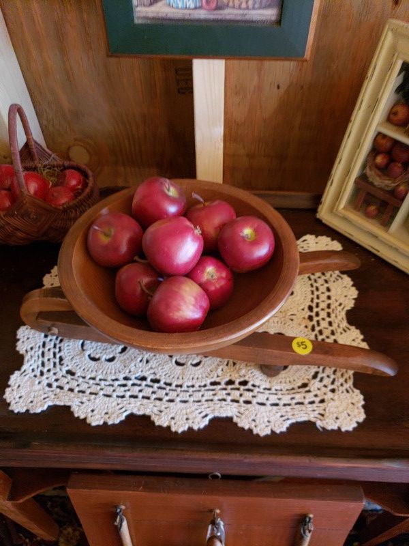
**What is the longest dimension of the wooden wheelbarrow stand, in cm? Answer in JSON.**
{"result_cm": 48.2}

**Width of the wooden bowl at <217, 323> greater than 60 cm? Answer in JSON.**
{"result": false}

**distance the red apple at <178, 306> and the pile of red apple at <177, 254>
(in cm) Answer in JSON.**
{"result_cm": 6.7}

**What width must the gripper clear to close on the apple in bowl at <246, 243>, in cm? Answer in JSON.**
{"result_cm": 7.1}

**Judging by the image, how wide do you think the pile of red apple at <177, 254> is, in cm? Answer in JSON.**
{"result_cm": 23.0}

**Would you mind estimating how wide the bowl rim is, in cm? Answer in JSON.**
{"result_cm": 26.8}

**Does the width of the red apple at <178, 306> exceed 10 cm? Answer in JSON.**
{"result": false}

